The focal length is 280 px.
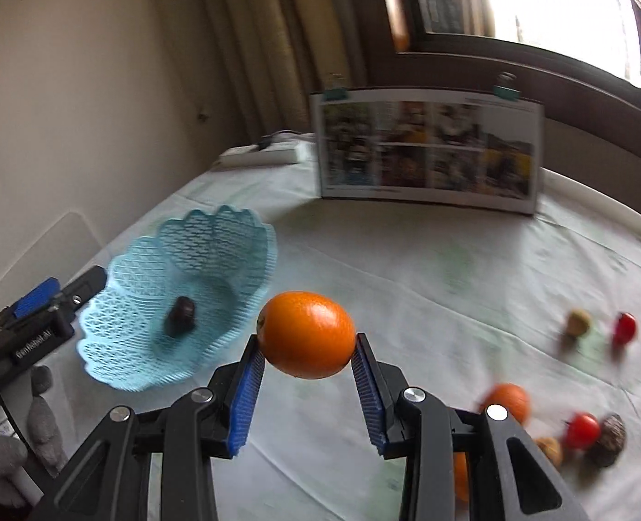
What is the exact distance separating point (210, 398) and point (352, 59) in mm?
849

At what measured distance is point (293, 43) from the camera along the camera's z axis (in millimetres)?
585

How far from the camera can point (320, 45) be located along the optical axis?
1.910ft

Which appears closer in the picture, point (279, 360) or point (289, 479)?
point (279, 360)

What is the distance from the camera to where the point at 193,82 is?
0.677 m

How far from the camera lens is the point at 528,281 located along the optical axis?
213 millimetres

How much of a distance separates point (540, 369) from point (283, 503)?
20.5cm

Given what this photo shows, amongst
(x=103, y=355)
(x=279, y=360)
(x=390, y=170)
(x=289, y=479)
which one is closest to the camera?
(x=279, y=360)

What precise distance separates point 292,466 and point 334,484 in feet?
0.101

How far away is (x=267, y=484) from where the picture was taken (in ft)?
0.450

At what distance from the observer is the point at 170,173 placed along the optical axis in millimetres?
744

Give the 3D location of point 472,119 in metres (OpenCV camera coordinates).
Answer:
(0.175, -0.163, 0.261)

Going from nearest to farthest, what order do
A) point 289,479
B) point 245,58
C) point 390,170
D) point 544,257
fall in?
point 289,479, point 544,257, point 390,170, point 245,58

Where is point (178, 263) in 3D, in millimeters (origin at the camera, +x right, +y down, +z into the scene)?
(-166, 3, 303)

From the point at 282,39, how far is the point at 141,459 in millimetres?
808

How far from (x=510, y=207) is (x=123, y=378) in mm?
440

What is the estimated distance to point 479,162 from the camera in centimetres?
28.0

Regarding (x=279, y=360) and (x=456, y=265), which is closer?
(x=279, y=360)

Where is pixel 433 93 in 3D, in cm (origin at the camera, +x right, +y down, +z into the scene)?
(13.1, -19.2, 26.5)

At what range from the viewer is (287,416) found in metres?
0.173

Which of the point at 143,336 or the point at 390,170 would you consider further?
the point at 390,170

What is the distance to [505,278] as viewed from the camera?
22.3 cm

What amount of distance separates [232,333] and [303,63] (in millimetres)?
746
